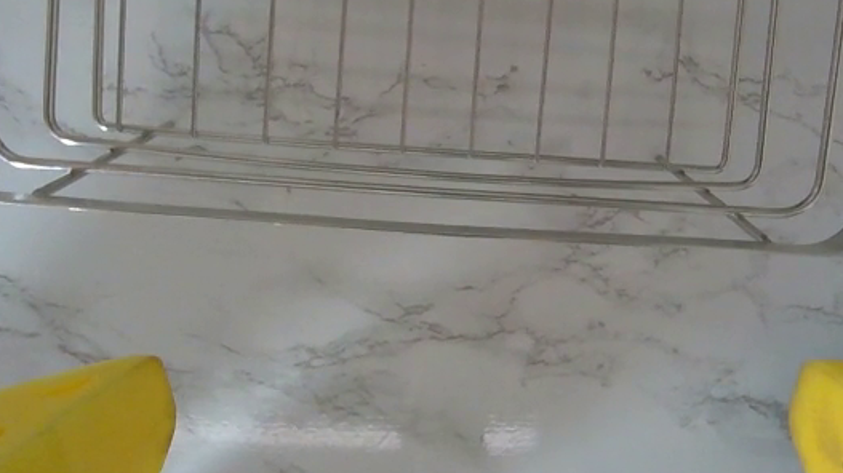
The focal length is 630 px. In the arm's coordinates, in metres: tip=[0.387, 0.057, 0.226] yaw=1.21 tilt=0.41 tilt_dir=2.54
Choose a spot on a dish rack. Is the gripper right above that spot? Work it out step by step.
Dish rack: at (408, 13)
Where the gripper would land: (437, 207)
Error right in the image ≈ -0.014 m
Error up in the image ≈ 0.092 m
Image right, in the arm's axes = (cos(yaw), sin(yaw)) = (cos(1.21), sin(1.21)) = (0.353, 0.936)
Image up, in the arm's axes = (-sin(yaw), cos(yaw)) = (-0.936, 0.353)
Move = error right · image right + error up · image up = -0.014 · (0.353, 0.936) + 0.092 · (-0.936, 0.353) = (-0.091, 0.019) m
Goal = tip + move = (0.387, 0.057) + (-0.091, 0.019) = (0.296, 0.076) m
Length of the move = √((-0.091)² + 0.019²) = 0.093 m
Lined up (within 0.02 m)? 0.093 ≥ 0.02, so no
